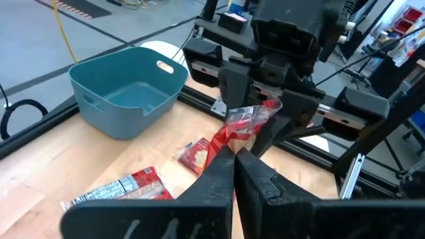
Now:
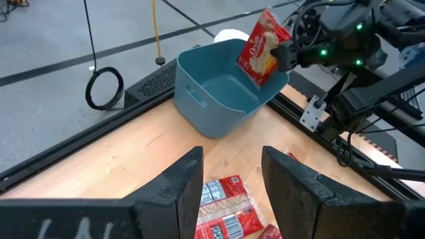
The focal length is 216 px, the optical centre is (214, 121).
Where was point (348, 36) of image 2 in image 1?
moved
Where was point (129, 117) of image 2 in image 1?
[29, 137]
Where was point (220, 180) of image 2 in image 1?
[132, 174]
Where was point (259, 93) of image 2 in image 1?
[169, 91]
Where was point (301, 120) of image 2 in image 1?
[212, 108]
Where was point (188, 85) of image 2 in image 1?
[84, 95]
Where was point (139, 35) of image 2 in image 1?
[61, 62]
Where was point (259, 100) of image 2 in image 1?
[171, 98]
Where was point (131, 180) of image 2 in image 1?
[35, 195]
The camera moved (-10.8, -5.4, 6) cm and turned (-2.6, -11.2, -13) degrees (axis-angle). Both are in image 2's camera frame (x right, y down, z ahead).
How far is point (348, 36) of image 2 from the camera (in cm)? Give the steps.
In image 1: it moved, so can't triangulate
Depth ≈ 33.3 cm
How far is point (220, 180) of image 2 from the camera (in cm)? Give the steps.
In image 1: (132, 174)
Lens distortion: small
Corrected for the turn = (132, 174) rotated by (2.6, 11.2, 13) degrees = (170, 147)
Shift in x = 170 − 220 = -50 px
Pixels from centre = 170 − 214 = -44 px
Depth = (focal length × move right − pixels from centre × move ahead) / shift = (216 × (-10.8) − (-44) × 6) / (-50) = (-2332.8 − (-264)) / (-50) = -2068.8 / (-50) = 41.4 cm
